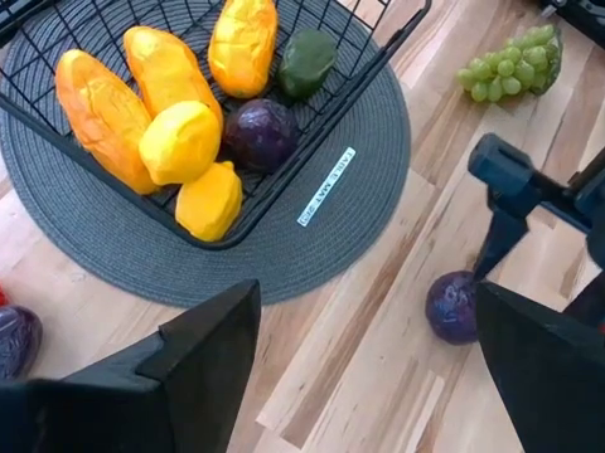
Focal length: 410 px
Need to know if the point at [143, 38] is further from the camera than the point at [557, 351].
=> yep
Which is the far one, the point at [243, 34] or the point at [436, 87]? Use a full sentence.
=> Between the point at [243, 34] and the point at [436, 87], the one lying at greater depth is the point at [436, 87].
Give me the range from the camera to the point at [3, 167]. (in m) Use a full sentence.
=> The z-distance from the camera to the point at [3, 167] is 0.351m.
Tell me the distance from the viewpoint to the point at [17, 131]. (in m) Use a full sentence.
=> From the lens, the point at [17, 131] is about 0.361m away.
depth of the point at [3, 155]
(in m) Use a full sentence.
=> The point at [3, 155] appears at a camera distance of 0.353m.
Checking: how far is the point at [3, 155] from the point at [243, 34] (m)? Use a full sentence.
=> The distance from the point at [3, 155] to the point at [243, 34] is 0.223m.
